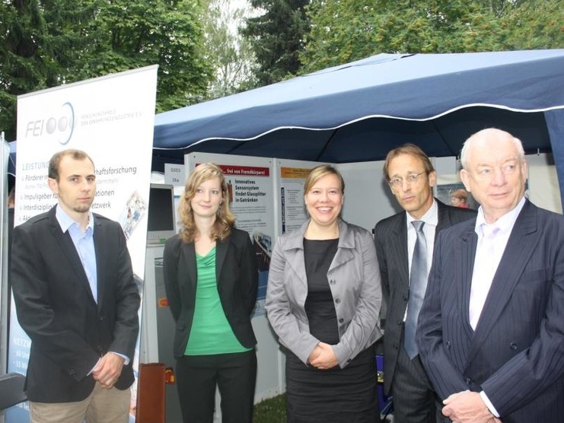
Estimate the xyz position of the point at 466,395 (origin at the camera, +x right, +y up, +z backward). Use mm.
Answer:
(622, -620, -1781)

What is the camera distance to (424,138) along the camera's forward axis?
5.16m

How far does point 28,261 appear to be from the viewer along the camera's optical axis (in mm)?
2342

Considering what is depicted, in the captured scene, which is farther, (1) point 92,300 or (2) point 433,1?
(2) point 433,1

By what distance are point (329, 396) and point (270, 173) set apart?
241 cm

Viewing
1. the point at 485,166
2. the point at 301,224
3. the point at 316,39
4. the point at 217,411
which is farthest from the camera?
the point at 316,39

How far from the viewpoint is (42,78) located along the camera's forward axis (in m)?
11.1

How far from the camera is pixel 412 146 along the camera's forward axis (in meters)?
2.53

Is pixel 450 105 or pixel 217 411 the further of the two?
pixel 217 411

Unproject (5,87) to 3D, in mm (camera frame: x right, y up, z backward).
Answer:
(-6199, 2776, -11697)

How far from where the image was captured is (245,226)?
14.2 feet

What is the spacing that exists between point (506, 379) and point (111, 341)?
1.76 metres

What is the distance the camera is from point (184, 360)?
2768mm

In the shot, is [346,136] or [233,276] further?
[346,136]

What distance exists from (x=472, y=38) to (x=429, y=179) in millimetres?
10727

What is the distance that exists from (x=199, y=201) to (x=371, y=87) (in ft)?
3.60

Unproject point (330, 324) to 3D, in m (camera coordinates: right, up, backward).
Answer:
(0.23, -0.54, -2.50)

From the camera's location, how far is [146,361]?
355cm

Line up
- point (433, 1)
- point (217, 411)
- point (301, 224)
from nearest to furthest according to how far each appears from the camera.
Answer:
1. point (217, 411)
2. point (301, 224)
3. point (433, 1)

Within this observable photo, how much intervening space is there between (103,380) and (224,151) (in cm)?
292

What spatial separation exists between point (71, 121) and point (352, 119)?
172 cm

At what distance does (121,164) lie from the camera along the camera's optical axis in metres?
2.93

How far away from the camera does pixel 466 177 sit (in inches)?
76.5
